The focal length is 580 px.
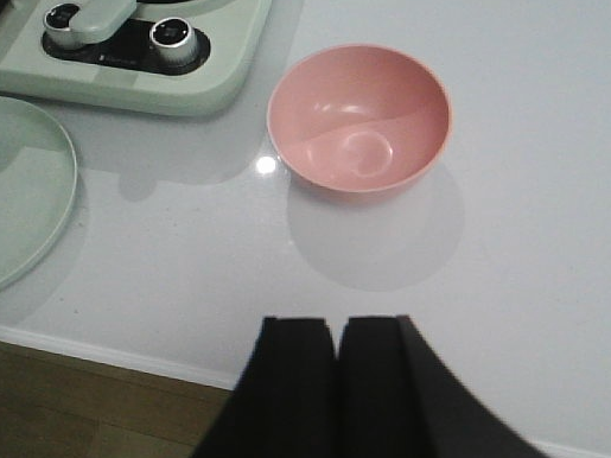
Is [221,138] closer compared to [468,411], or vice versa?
[468,411]

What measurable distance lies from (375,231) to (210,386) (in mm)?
160

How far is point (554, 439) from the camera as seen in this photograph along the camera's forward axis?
0.368m

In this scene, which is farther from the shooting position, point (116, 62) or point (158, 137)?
point (158, 137)

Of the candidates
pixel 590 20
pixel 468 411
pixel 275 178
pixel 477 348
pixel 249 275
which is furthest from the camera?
pixel 590 20

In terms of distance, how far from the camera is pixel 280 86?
1.409 ft

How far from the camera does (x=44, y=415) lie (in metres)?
1.168

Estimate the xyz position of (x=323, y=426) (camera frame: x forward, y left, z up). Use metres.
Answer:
(0.083, -0.003, -0.028)

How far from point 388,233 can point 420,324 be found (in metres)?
0.073

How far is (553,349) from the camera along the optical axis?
392 mm

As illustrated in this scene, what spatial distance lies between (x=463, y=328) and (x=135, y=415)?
91.4cm

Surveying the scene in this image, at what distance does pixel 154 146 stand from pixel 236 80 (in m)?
0.091

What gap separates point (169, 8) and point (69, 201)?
0.172m

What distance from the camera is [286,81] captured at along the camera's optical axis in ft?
1.423

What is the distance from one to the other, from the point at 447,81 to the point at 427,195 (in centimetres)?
11.6

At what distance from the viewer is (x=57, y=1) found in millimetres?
480

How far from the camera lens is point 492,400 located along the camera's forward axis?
0.380m

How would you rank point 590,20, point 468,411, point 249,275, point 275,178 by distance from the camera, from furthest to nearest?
point 590,20
point 275,178
point 249,275
point 468,411

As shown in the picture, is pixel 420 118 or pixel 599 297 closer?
pixel 599 297

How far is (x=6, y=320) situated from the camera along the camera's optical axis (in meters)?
0.424

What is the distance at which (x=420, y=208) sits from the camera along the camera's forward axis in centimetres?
44.6

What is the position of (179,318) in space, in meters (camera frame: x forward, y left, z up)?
(0.418, 0.088, -0.063)

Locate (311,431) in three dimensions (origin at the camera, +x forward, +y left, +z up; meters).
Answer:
(0.082, -0.001, -0.028)
